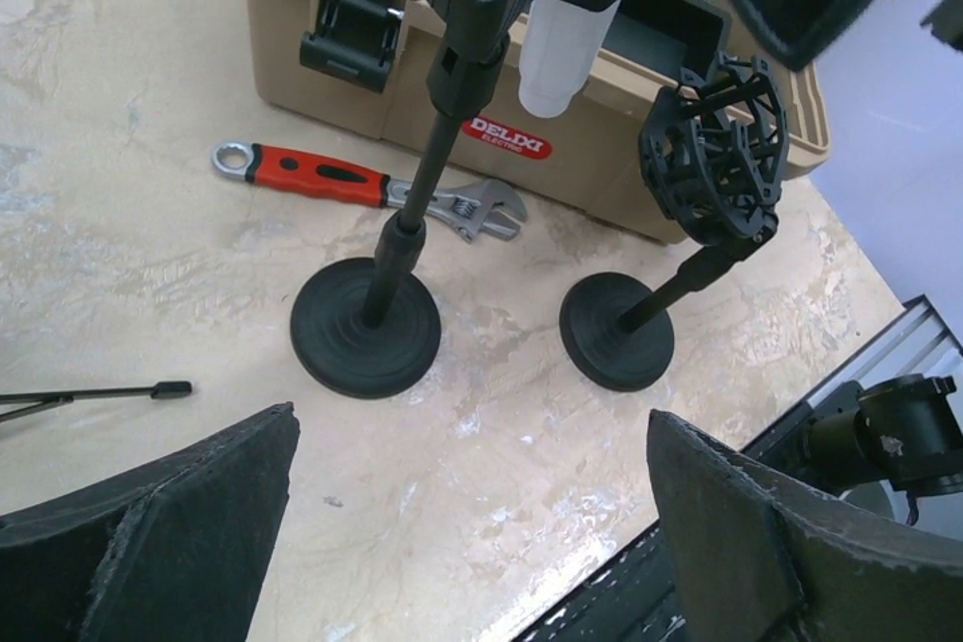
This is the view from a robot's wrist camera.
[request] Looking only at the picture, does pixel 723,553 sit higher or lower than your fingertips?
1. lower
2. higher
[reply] 1. lower
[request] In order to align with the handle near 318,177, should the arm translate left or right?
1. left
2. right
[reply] 1. left
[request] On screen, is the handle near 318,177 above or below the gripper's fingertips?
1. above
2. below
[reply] 1. above
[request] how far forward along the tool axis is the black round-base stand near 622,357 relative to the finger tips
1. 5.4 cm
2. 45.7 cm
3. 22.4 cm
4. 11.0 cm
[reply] 3. 22.4 cm
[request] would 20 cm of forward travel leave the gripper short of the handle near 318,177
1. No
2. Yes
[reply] 2. Yes
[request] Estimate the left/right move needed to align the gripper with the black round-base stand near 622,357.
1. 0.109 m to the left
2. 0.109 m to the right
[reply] 2. 0.109 m to the right
